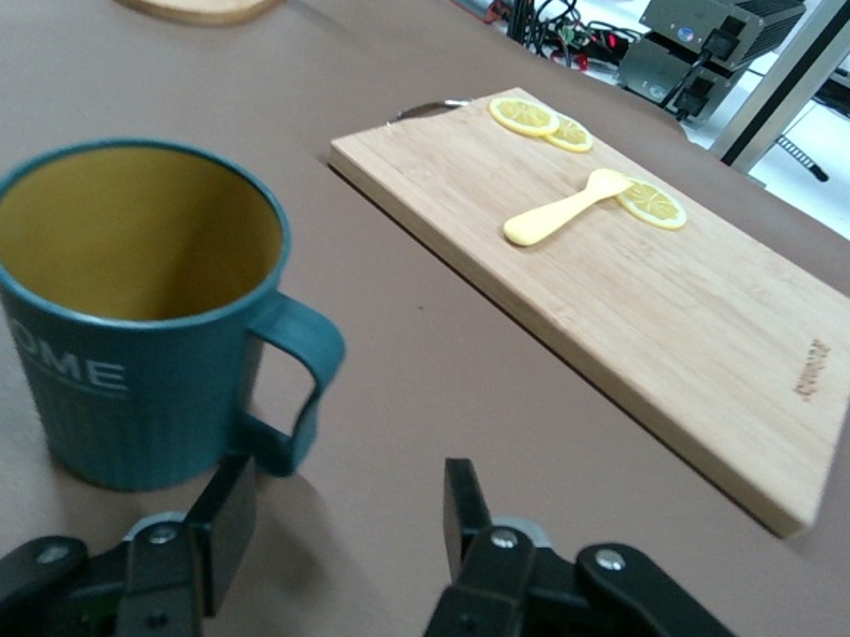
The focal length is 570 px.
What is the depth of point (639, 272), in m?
0.361
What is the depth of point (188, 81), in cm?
41.0
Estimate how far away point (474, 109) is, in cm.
46.4
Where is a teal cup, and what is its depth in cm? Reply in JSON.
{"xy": [137, 254], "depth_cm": 21.2}
